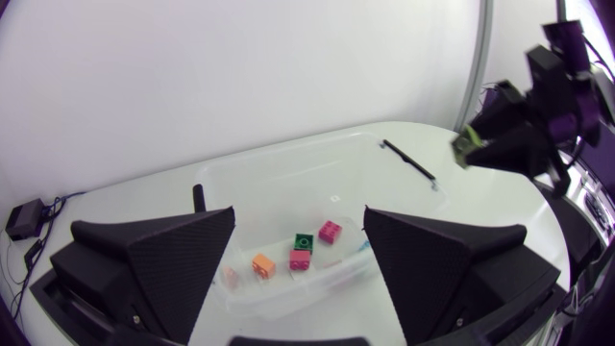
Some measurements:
Identify the one closer to the camera: the spot at (341,185) or the spot at (362,11). -> The spot at (341,185) is closer to the camera.
Identify the one closer to the camera: the spot at (289,120) or the spot at (229,95). -> The spot at (229,95) is closer to the camera.
Identify the one closer to the camera: the spot at (415,105) or the spot at (342,12). -> The spot at (342,12) is closer to the camera.
Where along the depth axis is the spot at (301,63), counting from the camera? -> Close to 568 millimeters.
How far are the spot at (342,12) and the spot at (341,185) from each other? -> Best guess: 497 millimeters.
